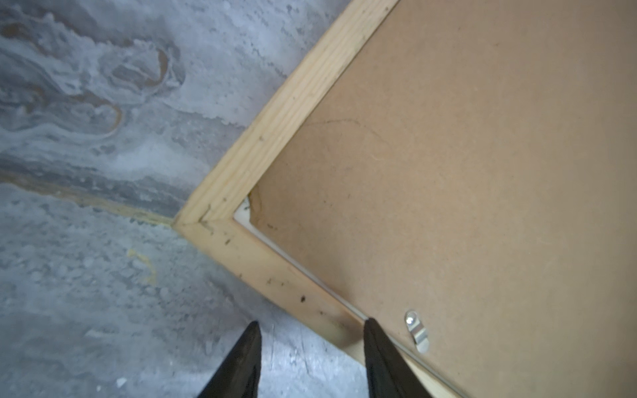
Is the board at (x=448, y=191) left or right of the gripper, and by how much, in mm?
78 millimeters right, approximately.
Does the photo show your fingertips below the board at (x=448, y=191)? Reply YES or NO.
YES.
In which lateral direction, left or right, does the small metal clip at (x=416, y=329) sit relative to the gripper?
For the small metal clip at (x=416, y=329), it's right.
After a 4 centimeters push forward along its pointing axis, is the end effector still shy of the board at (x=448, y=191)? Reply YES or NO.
YES.
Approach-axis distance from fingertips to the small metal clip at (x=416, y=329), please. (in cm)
About 1.9 centimeters.
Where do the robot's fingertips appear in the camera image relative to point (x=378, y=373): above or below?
In the camera image, the robot's fingertips are above point (x=378, y=373).
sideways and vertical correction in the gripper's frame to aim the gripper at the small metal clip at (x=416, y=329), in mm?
It's 59 millimeters right and 25 millimeters down.
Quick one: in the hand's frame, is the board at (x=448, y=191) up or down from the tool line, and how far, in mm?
The gripper should go 38 millimeters up.
